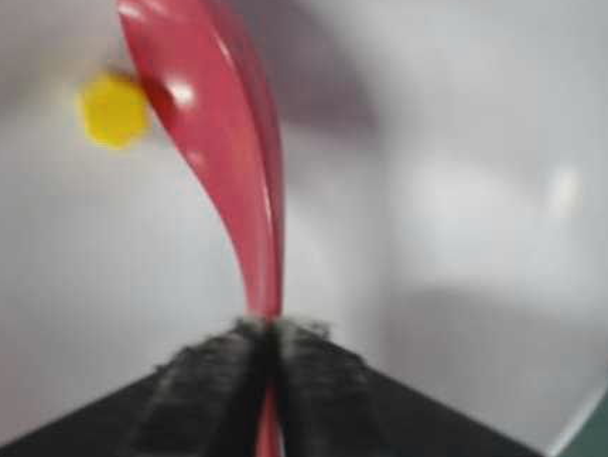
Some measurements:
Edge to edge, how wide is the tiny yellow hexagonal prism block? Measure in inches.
approx. 0.6 in
